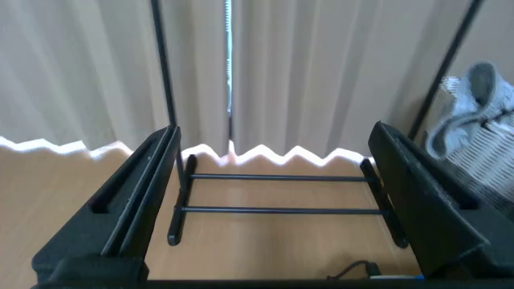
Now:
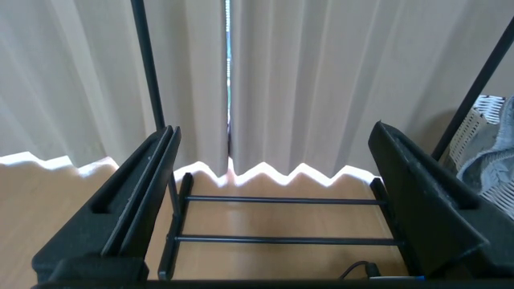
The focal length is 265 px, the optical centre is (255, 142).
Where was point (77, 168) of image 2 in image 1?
[90, 152]
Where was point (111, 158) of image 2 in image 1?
[121, 142]
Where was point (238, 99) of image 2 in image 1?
[239, 84]
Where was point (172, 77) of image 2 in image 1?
[179, 64]
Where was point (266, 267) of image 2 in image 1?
[264, 233]
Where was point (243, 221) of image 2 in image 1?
[244, 195]
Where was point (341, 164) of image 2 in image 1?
[333, 147]
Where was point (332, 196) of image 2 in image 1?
[325, 174]
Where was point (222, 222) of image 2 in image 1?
[225, 197]
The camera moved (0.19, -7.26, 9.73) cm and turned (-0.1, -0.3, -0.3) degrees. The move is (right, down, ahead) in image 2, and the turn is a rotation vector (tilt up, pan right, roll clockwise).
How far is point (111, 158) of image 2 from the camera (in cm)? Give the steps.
In image 1: (121, 142)
Lens distortion: small
Corrected for the turn = (121, 142) rotated by (0.1, 0.3, 0.3) degrees = (123, 141)
Disparity in y = 141 − 158 = -17 px
Pixels from centre = 141 − 142 = -1 px
Depth = (focal length × move down − pixels from centre × move ahead) / disparity = (265 × (-7.26) − (-1) × 9.73) / (-17) = (-1923.9 − (-9.73)) / (-17) = -1914.17 / (-17) = 112.6 cm
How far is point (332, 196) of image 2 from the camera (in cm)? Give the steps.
In image 1: (325, 174)
Lens distortion: small
Corrected for the turn = (325, 174) rotated by (0.1, 0.3, 0.3) degrees = (326, 174)
Disparity in y = 174 − 196 = -22 px
Pixels from centre = 174 − 142 = 32 px
Depth = (focal length × move down − pixels from centre × move ahead) / disparity = (265 × (-7.26) − 32 × 9.73) / (-22) = (-1923.9 − 311.36) / (-22) = -2235.26 / (-22) = 101.6 cm
